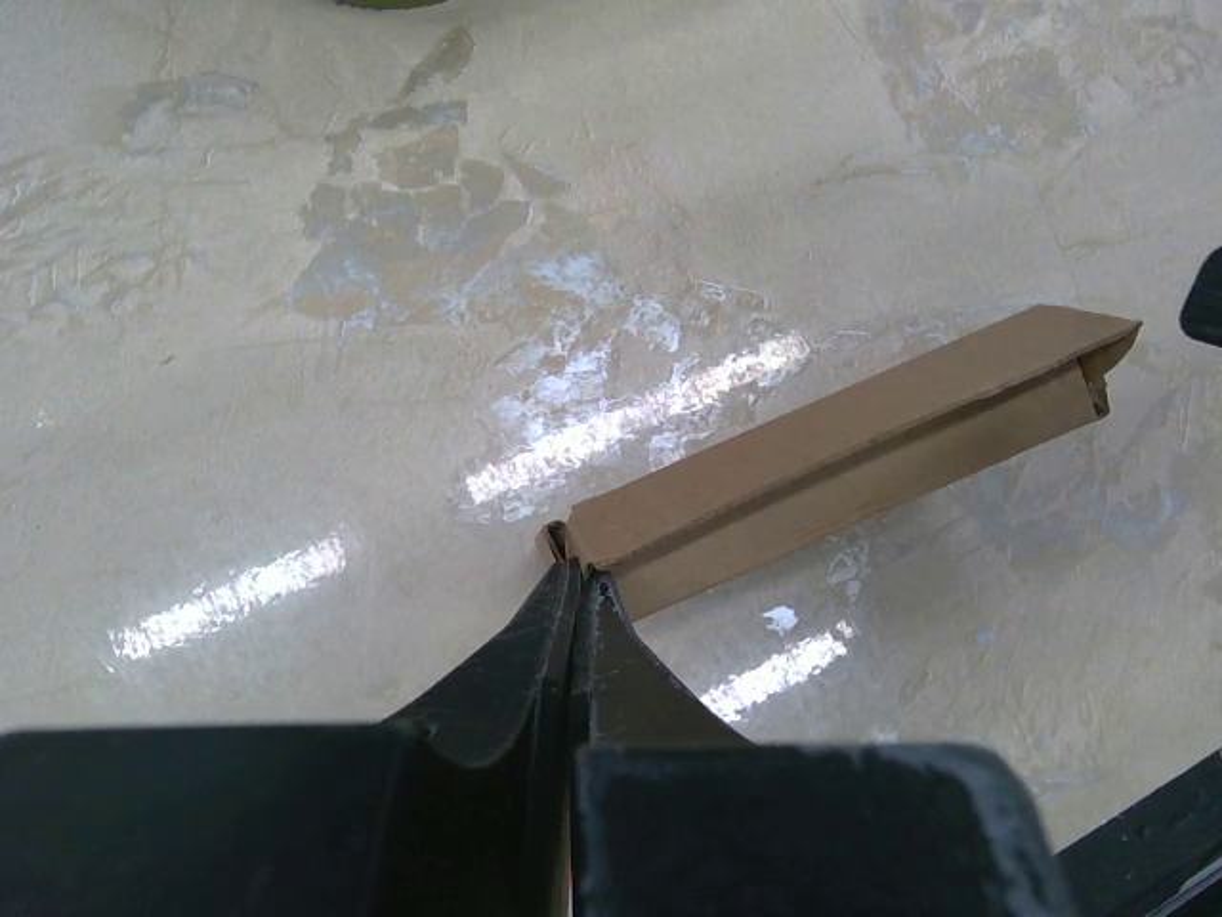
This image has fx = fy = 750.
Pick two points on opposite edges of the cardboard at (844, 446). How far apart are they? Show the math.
Physical size: about 2.9 cm
Edges: (823, 397), (873, 513)
Size in the image = sqrt((873 - 823)^2 + (513 - 397)^2) = 126 px
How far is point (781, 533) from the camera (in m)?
0.154
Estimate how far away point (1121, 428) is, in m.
0.264
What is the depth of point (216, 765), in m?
0.032
